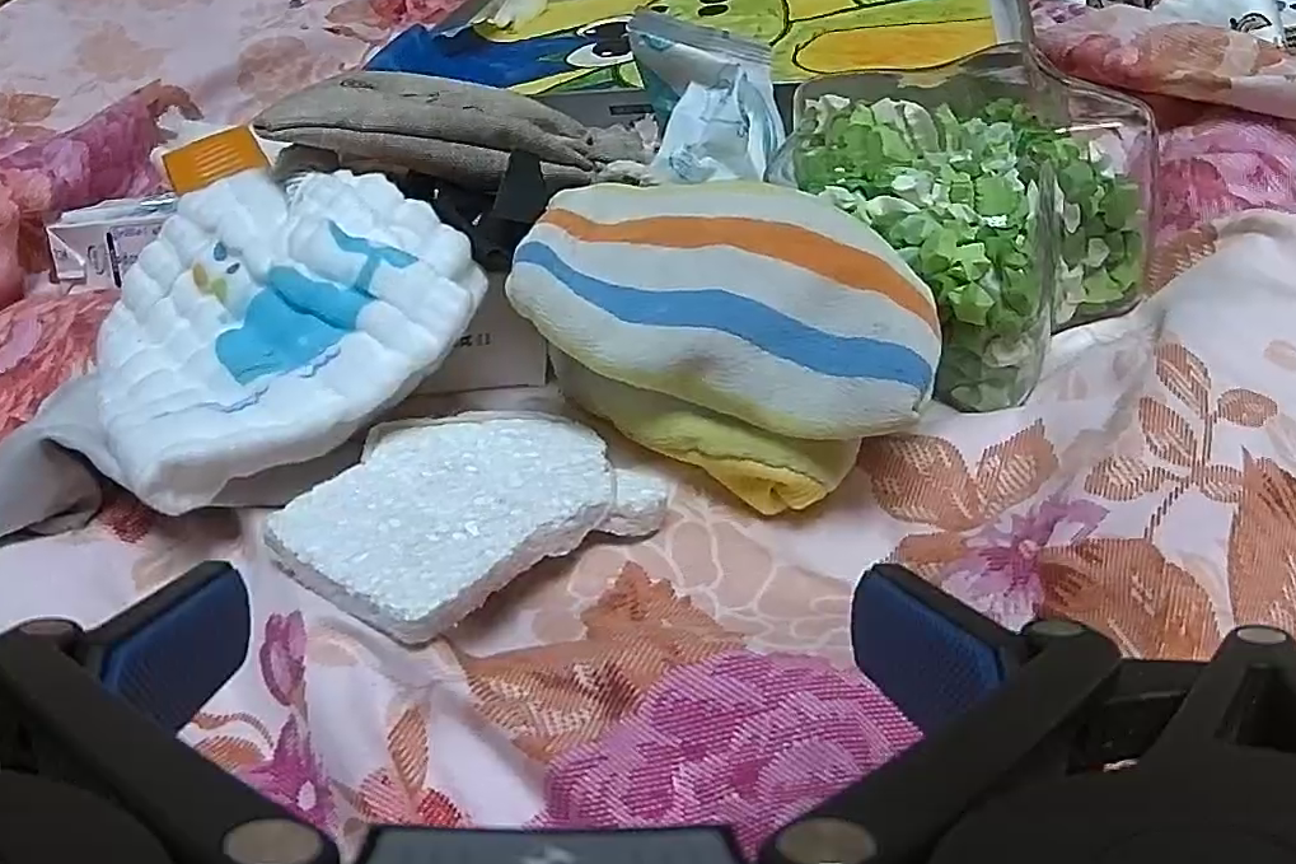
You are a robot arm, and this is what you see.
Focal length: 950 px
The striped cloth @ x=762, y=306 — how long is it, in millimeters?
115 millimeters.
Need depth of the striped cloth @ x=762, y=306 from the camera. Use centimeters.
24.0 centimeters.
